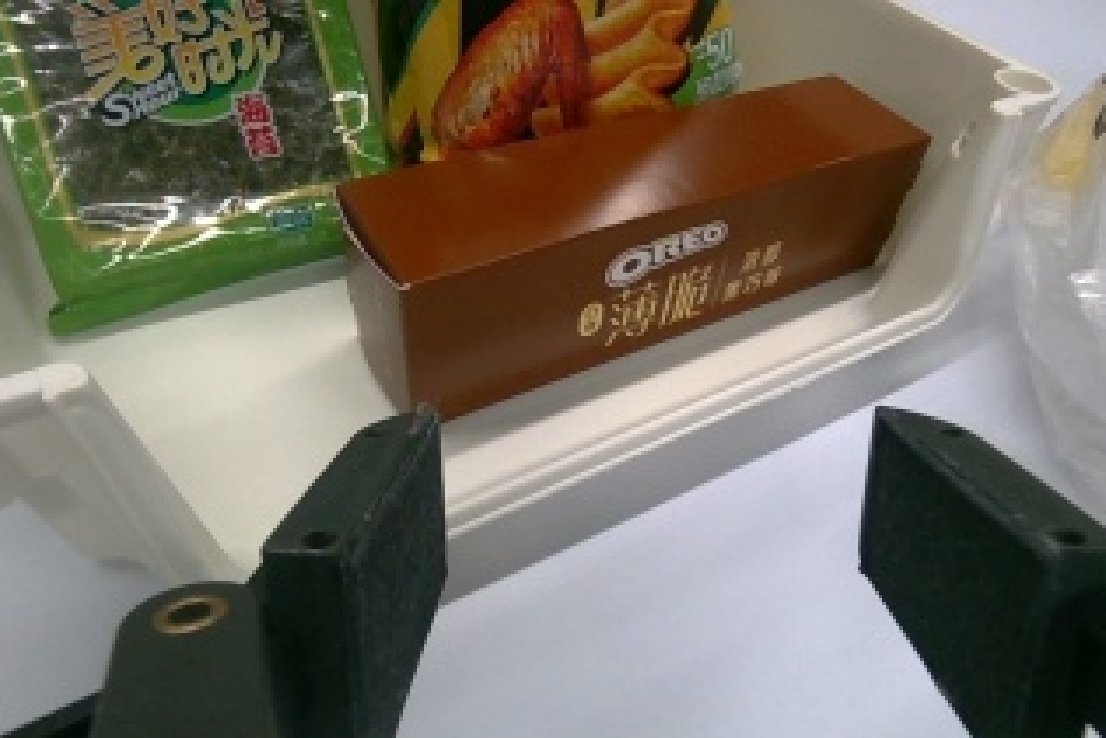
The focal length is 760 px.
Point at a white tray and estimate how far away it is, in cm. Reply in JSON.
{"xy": [887, 299], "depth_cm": 25.4}
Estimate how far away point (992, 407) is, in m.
0.242
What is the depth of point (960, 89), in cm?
24.1
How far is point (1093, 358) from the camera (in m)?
0.209
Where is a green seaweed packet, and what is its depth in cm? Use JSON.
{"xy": [166, 134], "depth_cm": 22.7}
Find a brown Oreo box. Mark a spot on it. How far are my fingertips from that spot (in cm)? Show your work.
Where the fingertips would meet: pixel (643, 470), depth ≈ 11.4 cm
Brown Oreo box: pixel (642, 239), depth ≈ 20.7 cm
Forward = object depth - fingertip depth = 20.7 - 11.4 = 9.3 cm
Right of the fingertips ≈ 0.8 cm
Down from the fingertips ≈ -5.7 cm
Distance = √(forward² + right² + down²) = √(9.3² + 0.8² + (-5.7)²) = 10.9 cm
